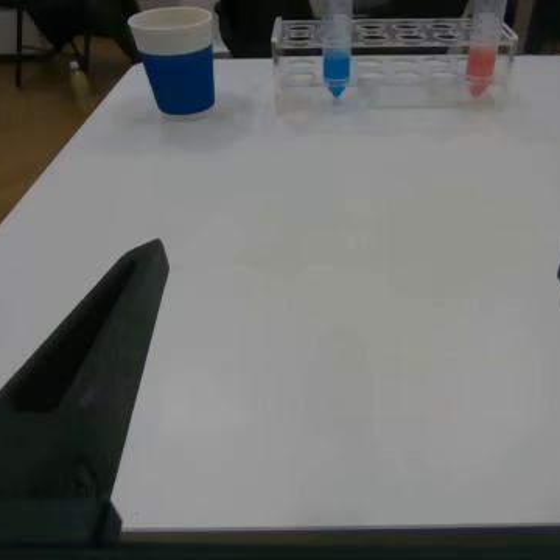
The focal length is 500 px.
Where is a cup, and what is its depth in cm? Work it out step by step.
Position in the image: (171, 30)
Endpoints: (141, 61), (211, 60)
Apparent span = sqrt((211 - 141)^2 + (61 - 60)^2) = 70 px
True span ≈ 6.4 cm
Depth = focal length * true span / apparent span = 500 * 6.4 / 70 = 45.7 cm
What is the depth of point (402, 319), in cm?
30.3
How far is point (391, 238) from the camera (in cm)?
36.1
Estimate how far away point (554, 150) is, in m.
0.46
